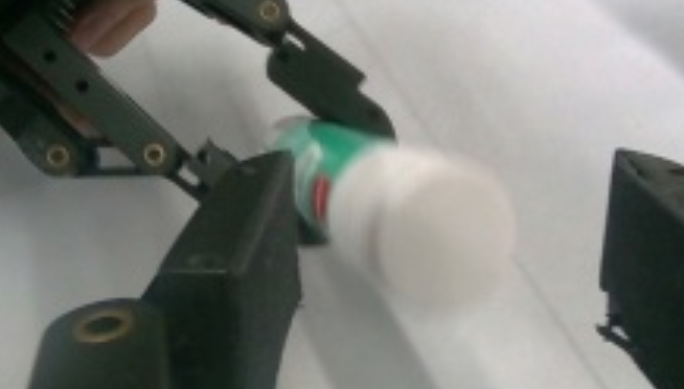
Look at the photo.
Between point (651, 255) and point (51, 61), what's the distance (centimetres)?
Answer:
14.1 cm
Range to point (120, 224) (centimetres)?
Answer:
27.4 cm
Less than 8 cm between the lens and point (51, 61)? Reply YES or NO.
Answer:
NO
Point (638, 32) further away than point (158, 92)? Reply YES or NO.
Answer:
NO
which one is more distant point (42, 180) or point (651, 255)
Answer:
point (42, 180)
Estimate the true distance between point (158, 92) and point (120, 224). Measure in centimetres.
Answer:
7.4 cm
